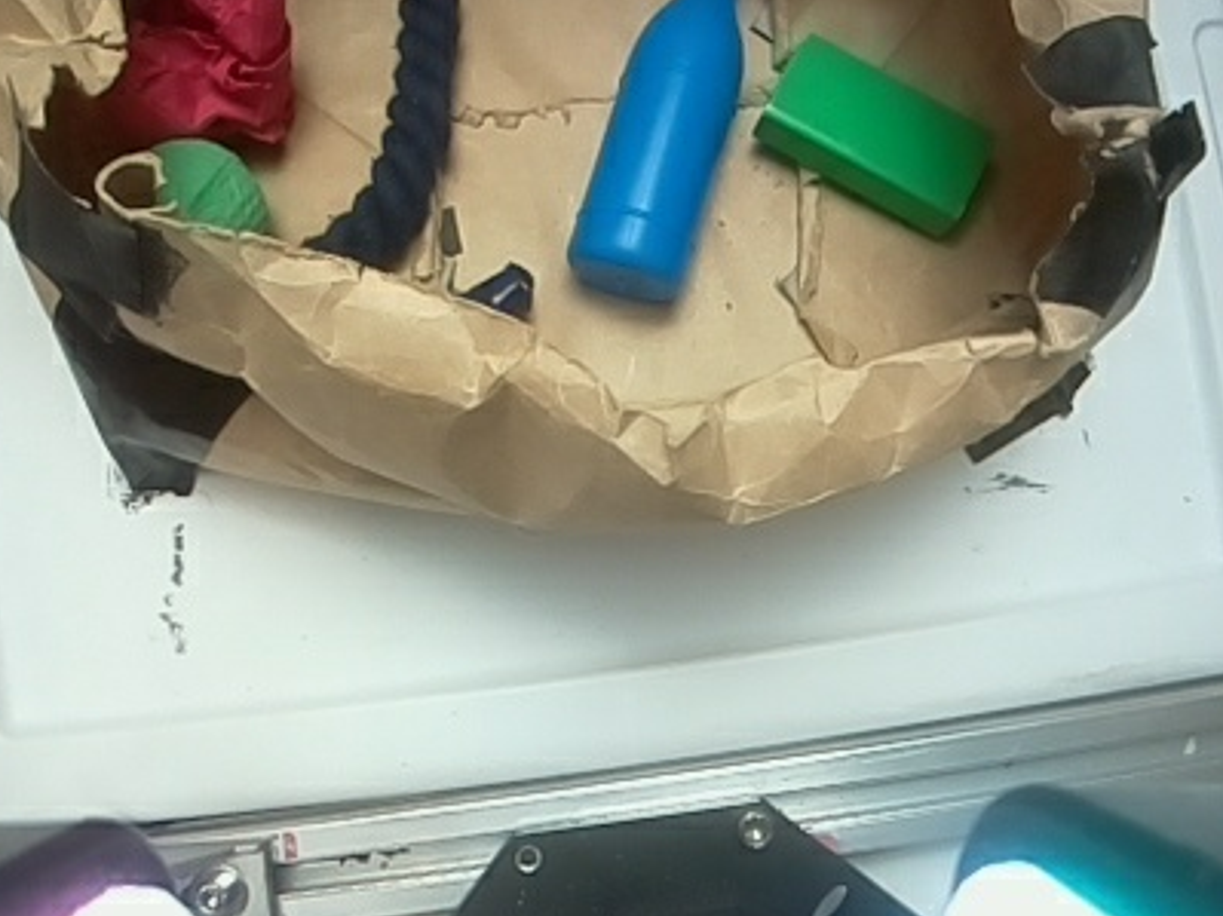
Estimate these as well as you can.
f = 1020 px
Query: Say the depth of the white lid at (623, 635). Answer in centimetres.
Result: 27.9 centimetres
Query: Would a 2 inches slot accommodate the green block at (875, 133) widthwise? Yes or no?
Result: yes
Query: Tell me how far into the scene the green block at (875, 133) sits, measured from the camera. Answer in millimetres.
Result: 271 millimetres
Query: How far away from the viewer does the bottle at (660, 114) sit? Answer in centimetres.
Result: 26.7 centimetres
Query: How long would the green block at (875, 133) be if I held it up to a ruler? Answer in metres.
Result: 0.062 metres
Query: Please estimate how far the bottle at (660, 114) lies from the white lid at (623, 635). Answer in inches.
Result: 5.5 inches
